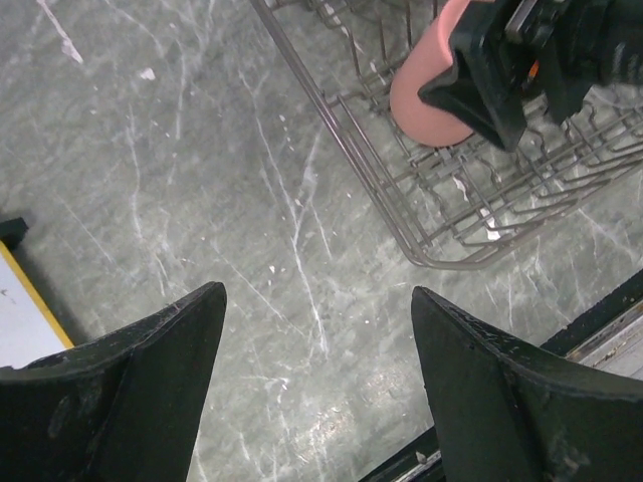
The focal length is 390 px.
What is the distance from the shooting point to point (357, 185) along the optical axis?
37.7 centimetres

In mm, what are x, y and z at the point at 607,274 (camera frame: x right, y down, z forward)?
(279, 30, 379)

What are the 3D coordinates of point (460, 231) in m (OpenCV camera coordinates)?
(0.133, -0.012, 0.374)

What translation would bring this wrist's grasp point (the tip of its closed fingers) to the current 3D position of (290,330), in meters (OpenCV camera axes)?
(-0.029, 0.064, 0.223)

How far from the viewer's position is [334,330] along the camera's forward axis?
0.37 meters

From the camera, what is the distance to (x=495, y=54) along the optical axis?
17.3 centimetres

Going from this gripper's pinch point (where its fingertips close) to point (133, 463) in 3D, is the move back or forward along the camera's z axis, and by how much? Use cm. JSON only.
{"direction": "back", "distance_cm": 6.9}

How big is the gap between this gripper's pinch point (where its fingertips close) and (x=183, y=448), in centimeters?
6.8

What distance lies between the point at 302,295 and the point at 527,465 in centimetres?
31.2

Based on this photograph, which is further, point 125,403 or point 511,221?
point 511,221

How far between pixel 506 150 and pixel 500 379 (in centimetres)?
19.7

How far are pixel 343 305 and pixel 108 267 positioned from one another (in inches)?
8.88

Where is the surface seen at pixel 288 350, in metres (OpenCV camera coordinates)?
(-0.030, 0.101, 0.371)

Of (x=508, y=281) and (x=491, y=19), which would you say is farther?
(x=508, y=281)

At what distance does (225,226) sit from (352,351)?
16.9cm

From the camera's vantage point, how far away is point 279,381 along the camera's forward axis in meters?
0.37

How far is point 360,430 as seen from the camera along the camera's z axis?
0.37m

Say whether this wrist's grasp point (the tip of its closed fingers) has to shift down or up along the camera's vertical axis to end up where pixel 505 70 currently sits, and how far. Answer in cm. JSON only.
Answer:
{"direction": "up", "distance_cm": 10.1}

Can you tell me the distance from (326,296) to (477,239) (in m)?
0.16

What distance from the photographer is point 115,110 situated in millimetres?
374

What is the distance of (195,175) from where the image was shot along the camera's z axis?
37.4 cm

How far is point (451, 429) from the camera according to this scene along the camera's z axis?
10.1 centimetres

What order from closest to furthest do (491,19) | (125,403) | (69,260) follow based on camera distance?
(125,403) → (491,19) → (69,260)

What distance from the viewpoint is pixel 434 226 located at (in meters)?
0.38

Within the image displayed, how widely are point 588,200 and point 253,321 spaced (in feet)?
1.12

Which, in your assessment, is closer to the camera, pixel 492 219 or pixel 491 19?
pixel 491 19

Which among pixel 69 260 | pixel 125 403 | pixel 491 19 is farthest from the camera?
pixel 69 260
